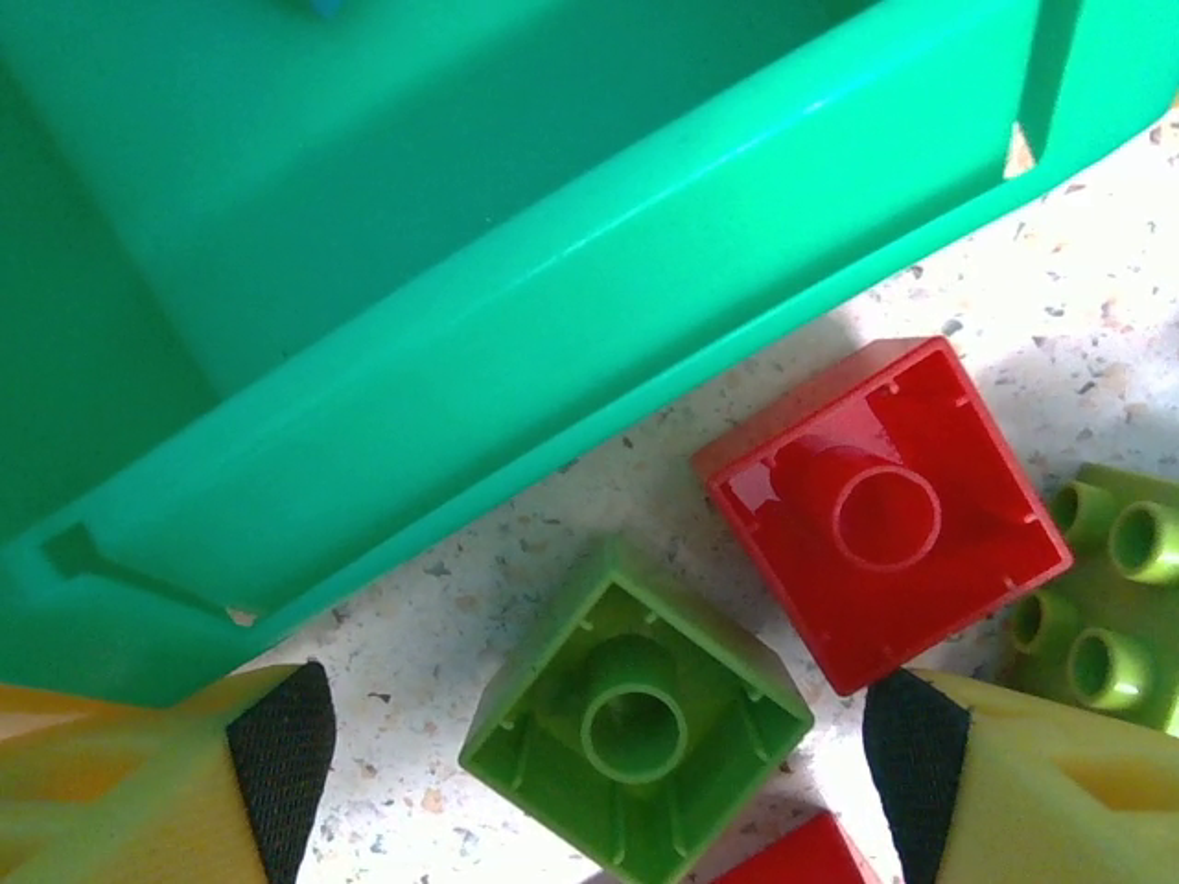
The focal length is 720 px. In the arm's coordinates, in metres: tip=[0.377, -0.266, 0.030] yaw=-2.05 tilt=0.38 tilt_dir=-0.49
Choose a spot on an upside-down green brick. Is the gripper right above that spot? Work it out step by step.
Upside-down green brick: at (636, 715)
Where the gripper would land: (599, 704)
Error right in the picture: about 0.006 m
Error up in the picture: about -0.005 m
Picture right, in the arm's axes = (cos(yaw), sin(yaw)) = (cos(-2.05), sin(-2.05)) = (-0.461, -0.887)
Picture up, in the arm's axes = (-sin(yaw), cos(yaw)) = (0.887, -0.461)
Move = error right * picture right + error up * picture up = 0.006 * (-0.461, -0.887) + (-0.005) * (0.887, -0.461) = (-0.007, -0.003) m
New position = tip + move = (0.377, -0.266) + (-0.007, -0.003) = (0.370, -0.269) m
Length of the move = sqrt((-0.007)^2 + (-0.003)^2) = 0.008 m
Lined up (within 0.02 m)? 0.008 < 0.02, so yes
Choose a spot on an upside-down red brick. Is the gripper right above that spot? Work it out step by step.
Upside-down red brick: at (885, 514)
Where the gripper would land: (599, 704)
Error right in the picture: about 0.036 m
Error up in the picture: about 0.026 m
Picture right, in the arm's axes = (cos(yaw), sin(yaw)) = (cos(-2.05), sin(-2.05)) = (-0.461, -0.887)
Picture up, in the arm's axes = (-sin(yaw), cos(yaw)) = (0.887, -0.461)
Move = error right * picture right + error up * picture up = 0.036 * (-0.461, -0.887) + 0.026 * (0.887, -0.461) = (0.006, -0.044) m
New position = tip + move = (0.377, -0.266) + (0.006, -0.044) = (0.383, -0.310) m
Length of the move = sqrt(0.006^2 + (-0.044)^2) = 0.044 m
Lined up (within 0.02 m)? 0.044 >= 0.02, so no
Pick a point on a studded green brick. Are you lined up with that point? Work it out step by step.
Studded green brick: at (1115, 610)
Where the gripper would land: (599, 704)
Error right in the picture: about 0.064 m
Error up in the picture: about 0.014 m
Picture right, in the arm's axes = (cos(yaw), sin(yaw)) = (cos(-2.05), sin(-2.05)) = (-0.461, -0.887)
Picture up, in the arm's axes = (-sin(yaw), cos(yaw)) = (0.887, -0.461)
Move = error right * picture right + error up * picture up = 0.064 * (-0.461, -0.887) + 0.014 * (0.887, -0.461) = (-0.017, -0.063) m
New position = tip + move = (0.377, -0.266) + (-0.017, -0.063) = (0.360, -0.329) m
Length of the move = sqrt((-0.017)^2 + (-0.063)^2) = 0.065 m
Lined up (within 0.02 m)? 0.065 >= 0.02, so no
